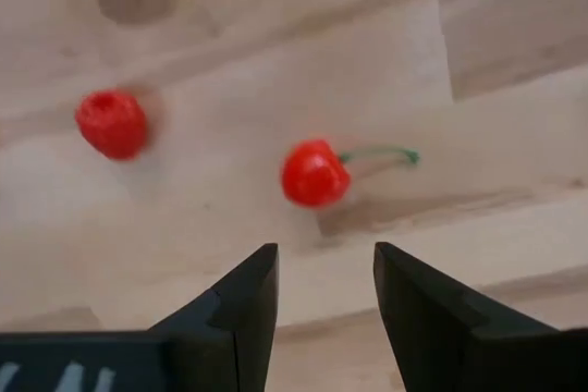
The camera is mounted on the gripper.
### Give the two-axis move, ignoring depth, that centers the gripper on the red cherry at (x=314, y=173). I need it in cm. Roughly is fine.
left by 0 / up by 2

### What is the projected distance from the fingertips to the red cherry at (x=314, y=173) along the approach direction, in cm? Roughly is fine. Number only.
3

